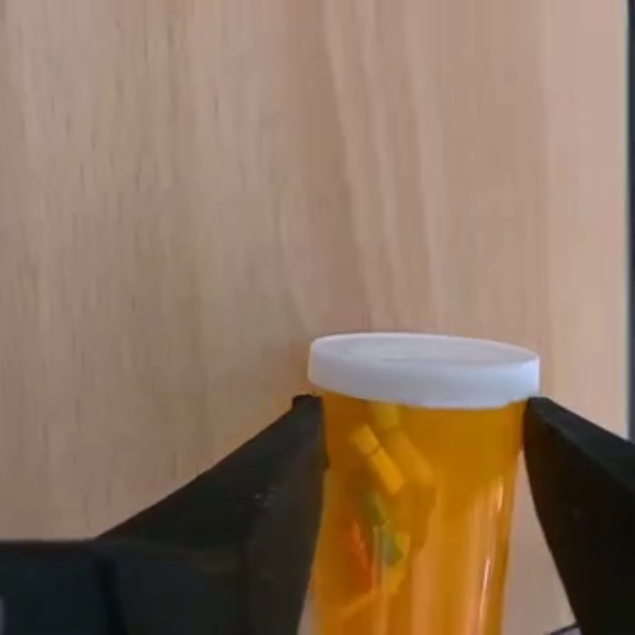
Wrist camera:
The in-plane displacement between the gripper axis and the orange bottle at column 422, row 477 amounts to 0.003 m to the left and 0.003 m down.
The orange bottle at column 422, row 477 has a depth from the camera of 0.097 m.
